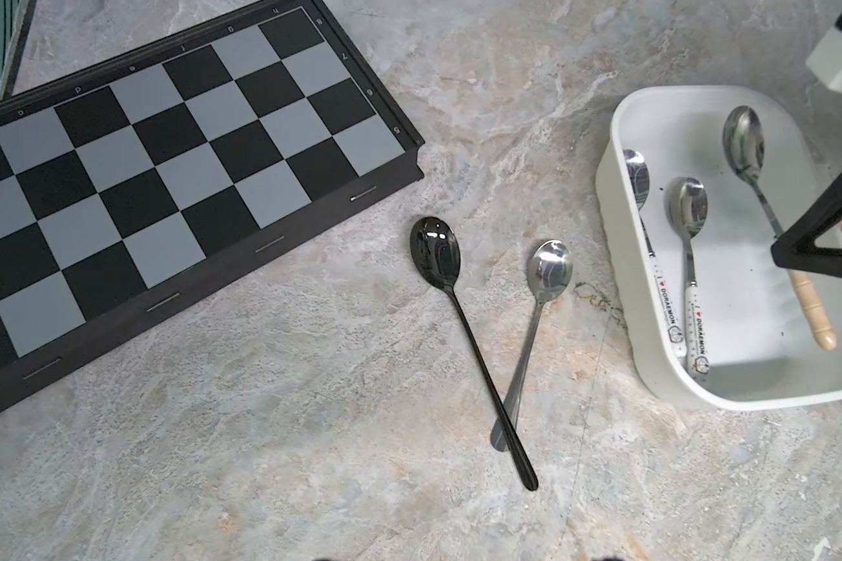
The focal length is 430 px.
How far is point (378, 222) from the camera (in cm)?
36.2
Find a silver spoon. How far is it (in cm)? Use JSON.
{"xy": [550, 267], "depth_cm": 34.1}
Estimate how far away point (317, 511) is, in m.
0.296
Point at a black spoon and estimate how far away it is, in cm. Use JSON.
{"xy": [434, 243], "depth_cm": 33.2}
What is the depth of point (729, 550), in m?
0.312
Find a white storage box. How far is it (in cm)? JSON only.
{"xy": [770, 364], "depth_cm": 35.4}
